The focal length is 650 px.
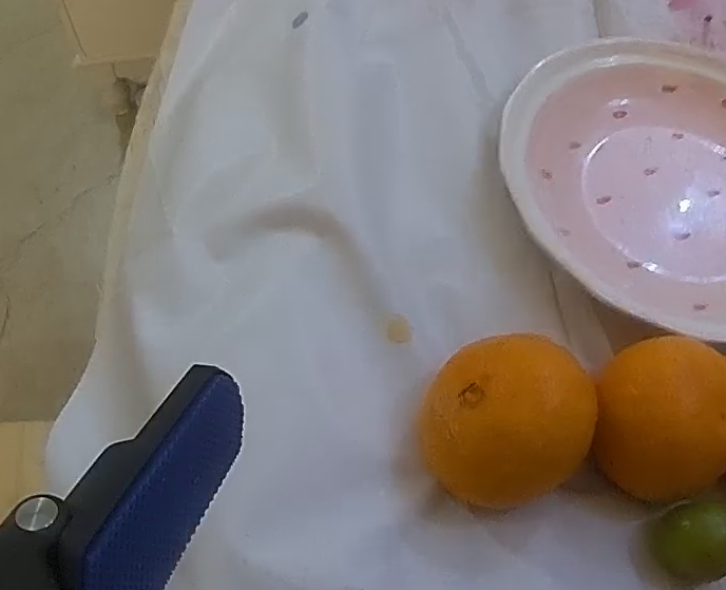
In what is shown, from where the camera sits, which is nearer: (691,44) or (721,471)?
(721,471)

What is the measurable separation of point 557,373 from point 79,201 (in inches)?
37.41

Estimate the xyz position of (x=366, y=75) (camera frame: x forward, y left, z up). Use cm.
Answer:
(32.3, 0.0, 11.2)

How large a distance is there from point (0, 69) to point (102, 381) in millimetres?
1242

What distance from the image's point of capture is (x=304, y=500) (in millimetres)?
218

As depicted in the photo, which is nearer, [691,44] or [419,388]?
[419,388]

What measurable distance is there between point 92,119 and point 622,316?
1.045 m

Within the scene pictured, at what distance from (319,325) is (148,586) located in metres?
0.175

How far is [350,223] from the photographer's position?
0.888ft

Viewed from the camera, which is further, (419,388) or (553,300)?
(553,300)

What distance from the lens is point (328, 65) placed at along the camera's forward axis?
0.314m

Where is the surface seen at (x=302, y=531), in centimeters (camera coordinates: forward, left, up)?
(21.1, 2.3, -8.0)

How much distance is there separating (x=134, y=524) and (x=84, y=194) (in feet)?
3.317

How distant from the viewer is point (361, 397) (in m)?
0.241

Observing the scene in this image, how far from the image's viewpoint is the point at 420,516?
0.217 metres

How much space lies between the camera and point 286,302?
0.863 ft

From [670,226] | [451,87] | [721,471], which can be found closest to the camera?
[721,471]

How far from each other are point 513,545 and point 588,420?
5.2 centimetres

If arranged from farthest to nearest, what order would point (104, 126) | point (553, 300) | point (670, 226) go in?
1. point (104, 126)
2. point (670, 226)
3. point (553, 300)

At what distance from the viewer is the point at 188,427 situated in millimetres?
99

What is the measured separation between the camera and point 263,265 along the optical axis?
27.3cm

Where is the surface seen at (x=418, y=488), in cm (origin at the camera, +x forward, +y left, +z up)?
(22.3, -1.7, -6.8)

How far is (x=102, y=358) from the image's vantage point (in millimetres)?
285
